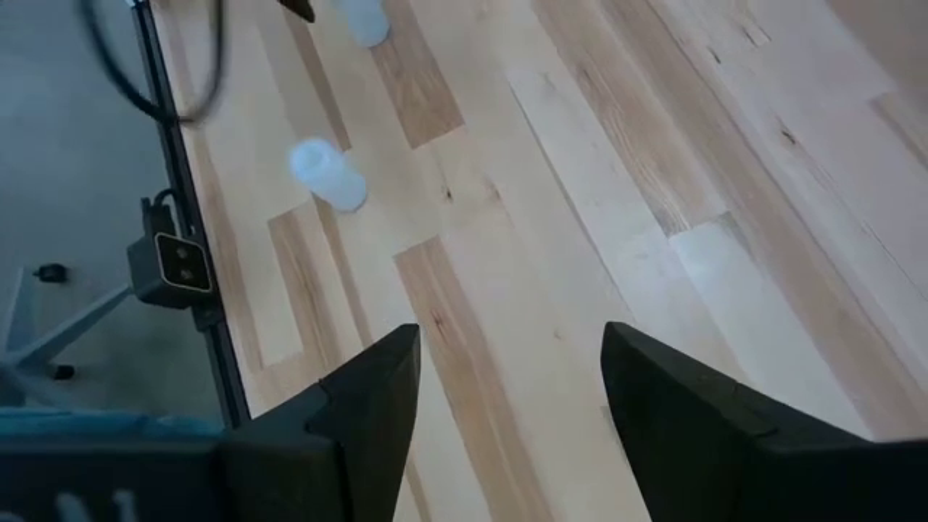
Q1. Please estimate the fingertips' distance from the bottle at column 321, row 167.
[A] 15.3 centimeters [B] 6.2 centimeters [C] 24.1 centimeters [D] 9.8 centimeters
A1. [C]

